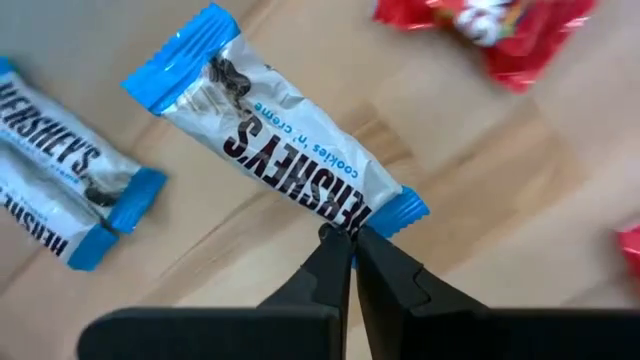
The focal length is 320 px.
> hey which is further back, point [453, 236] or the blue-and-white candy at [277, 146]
point [453, 236]
